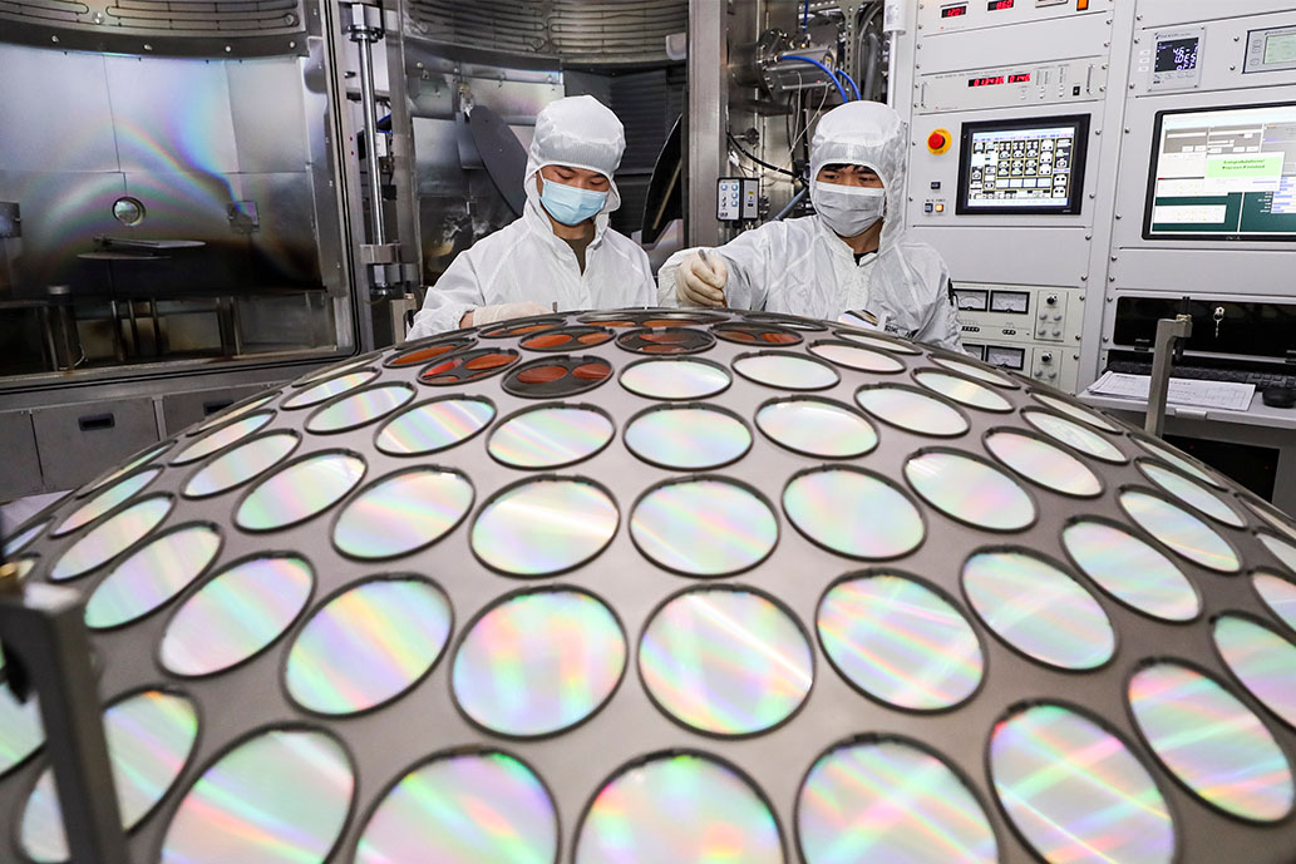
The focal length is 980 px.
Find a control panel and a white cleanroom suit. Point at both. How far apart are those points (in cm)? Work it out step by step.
Control panel: at (1011, 85), depth ≈ 226.3 cm
White cleanroom suit: at (827, 258), depth ≈ 197.8 cm
Difference in the image plane ≈ 65.6 cm
Depth difference = 226.3 - 197.8 = 28.5 cm
Distance = √(difference in the image plane² + depth difference²) = √(65.6² + 28.5²) = 71.5 cm
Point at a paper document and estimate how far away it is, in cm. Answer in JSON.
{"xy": [1178, 390], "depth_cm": 207.9}
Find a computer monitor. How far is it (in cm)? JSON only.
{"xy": [1246, 172], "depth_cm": 205.1}
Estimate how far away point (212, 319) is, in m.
2.953
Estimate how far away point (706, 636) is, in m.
0.714
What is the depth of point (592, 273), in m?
1.951
